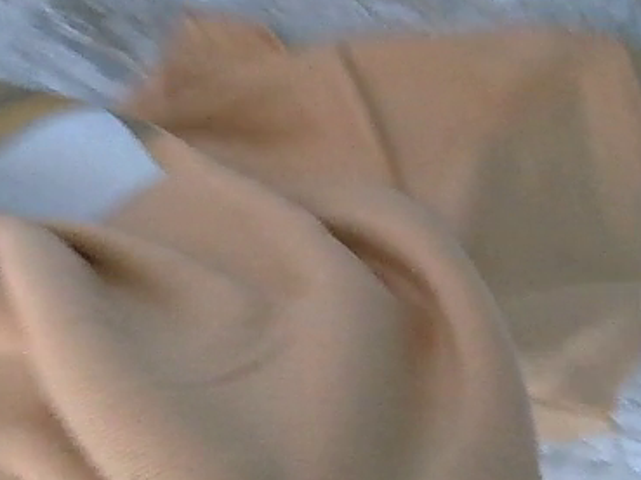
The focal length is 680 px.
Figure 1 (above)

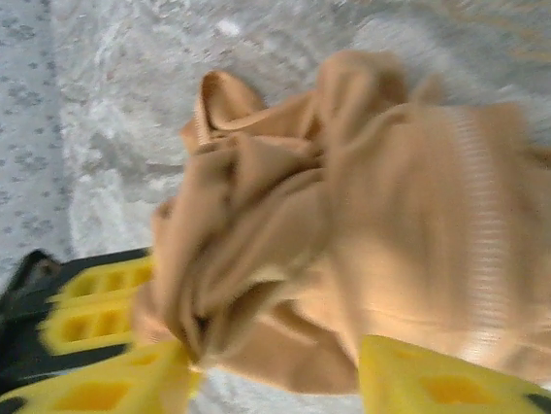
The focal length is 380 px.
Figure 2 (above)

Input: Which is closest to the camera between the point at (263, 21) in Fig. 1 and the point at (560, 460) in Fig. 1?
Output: That would be the point at (560, 460) in Fig. 1.
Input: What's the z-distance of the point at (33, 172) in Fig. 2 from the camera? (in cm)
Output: 67.3 centimeters from the camera.
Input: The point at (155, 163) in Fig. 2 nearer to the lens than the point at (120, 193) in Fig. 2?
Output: Yes
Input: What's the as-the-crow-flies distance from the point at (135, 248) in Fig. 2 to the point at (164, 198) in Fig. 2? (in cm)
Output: ~10.5 centimeters
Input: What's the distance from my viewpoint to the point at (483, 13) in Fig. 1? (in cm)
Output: The point at (483, 13) in Fig. 1 sits about 31.1 centimeters away.
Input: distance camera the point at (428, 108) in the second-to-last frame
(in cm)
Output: Around 30.5 centimeters.
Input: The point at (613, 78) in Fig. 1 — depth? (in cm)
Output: 28.0 centimeters or so.
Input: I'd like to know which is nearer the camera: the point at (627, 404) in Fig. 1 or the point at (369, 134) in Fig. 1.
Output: The point at (627, 404) in Fig. 1 is the nearer one.
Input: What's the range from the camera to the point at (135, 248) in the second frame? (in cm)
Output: 49.9 centimeters, roughly.
